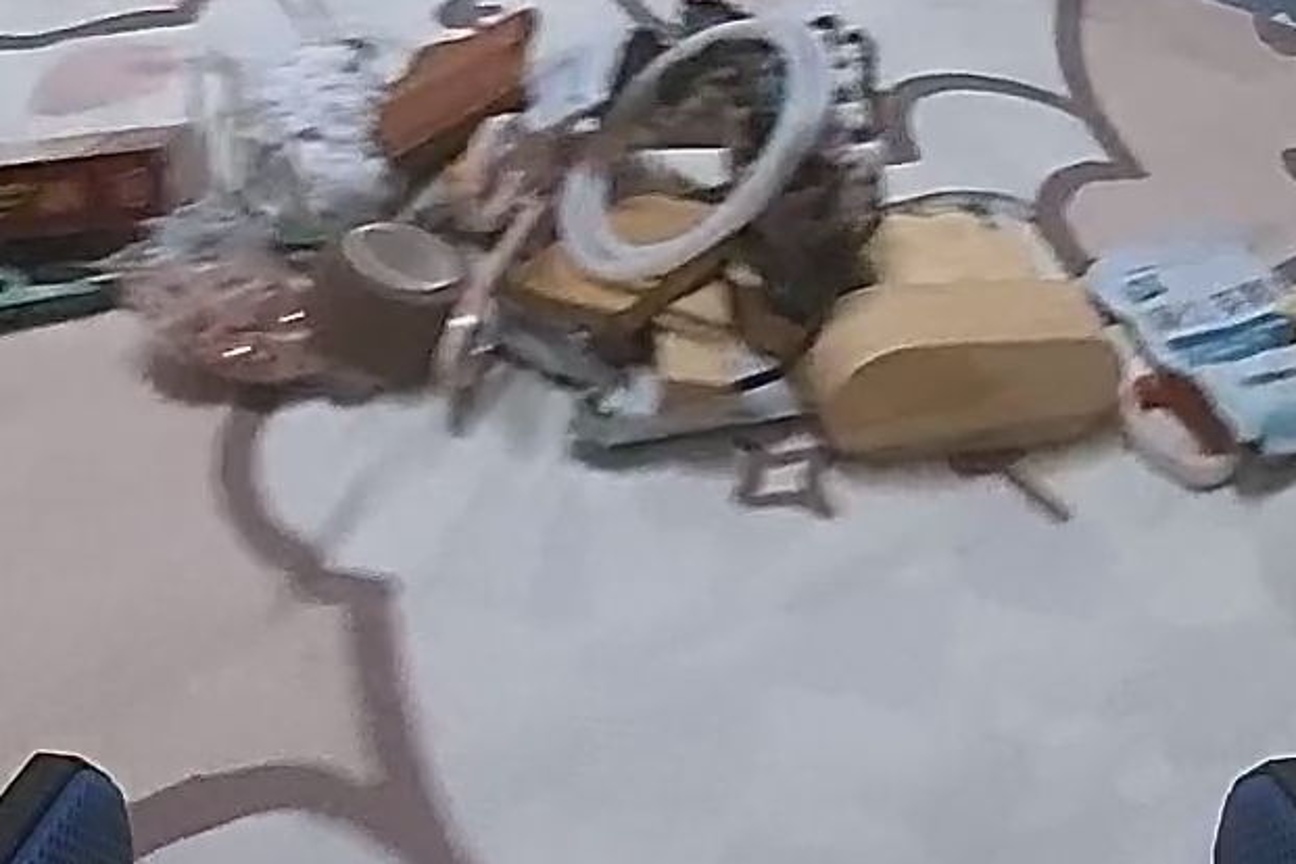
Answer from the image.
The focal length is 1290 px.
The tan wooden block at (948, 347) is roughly 1.7 inches across.
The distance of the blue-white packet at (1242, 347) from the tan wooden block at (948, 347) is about 4.0 inches.
